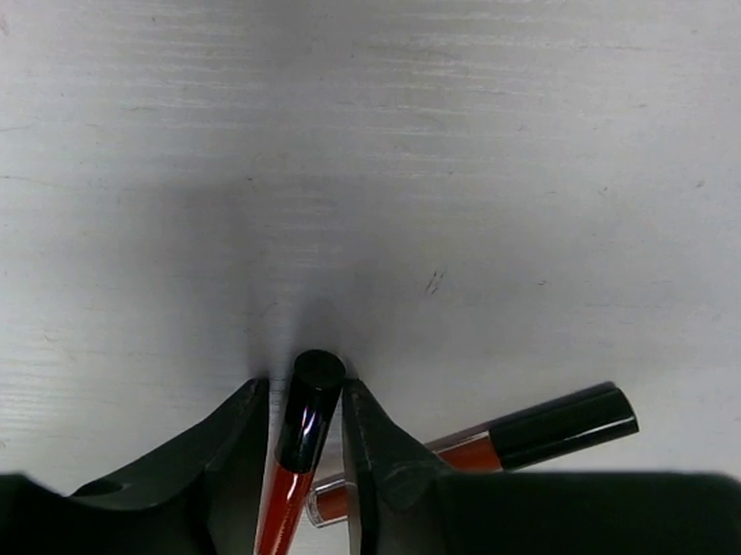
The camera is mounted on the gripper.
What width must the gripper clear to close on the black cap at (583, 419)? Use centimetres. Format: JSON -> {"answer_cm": 1.5}
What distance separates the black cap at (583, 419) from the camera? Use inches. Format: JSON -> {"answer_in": 5.9}
